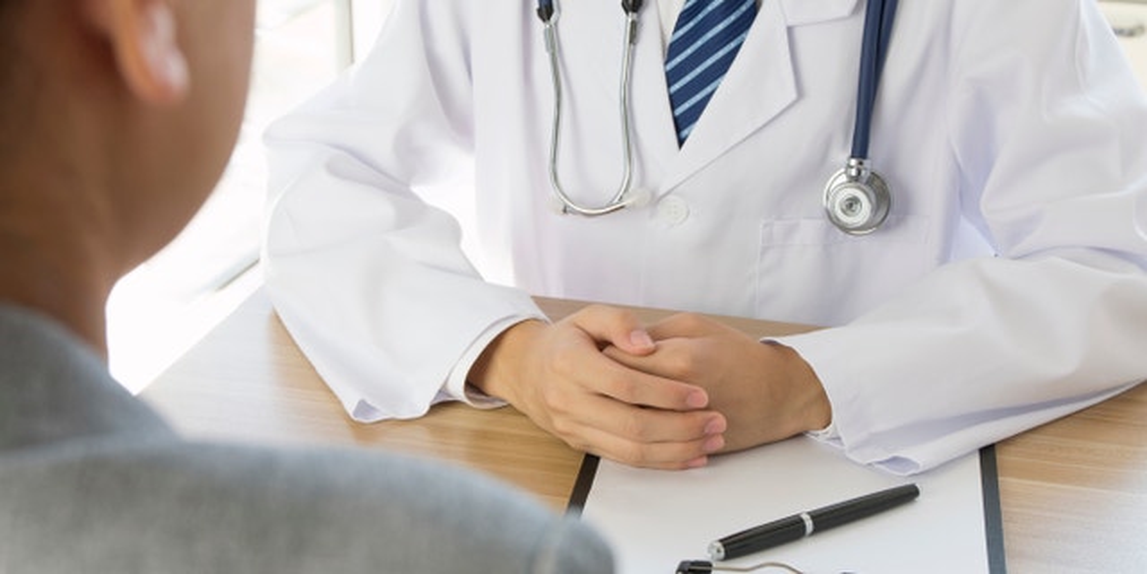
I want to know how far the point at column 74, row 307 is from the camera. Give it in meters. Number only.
0.85

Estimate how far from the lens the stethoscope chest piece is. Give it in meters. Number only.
1.53

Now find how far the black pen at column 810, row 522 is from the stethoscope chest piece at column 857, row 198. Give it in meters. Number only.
0.34

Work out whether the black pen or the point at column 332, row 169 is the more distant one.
point at column 332, row 169

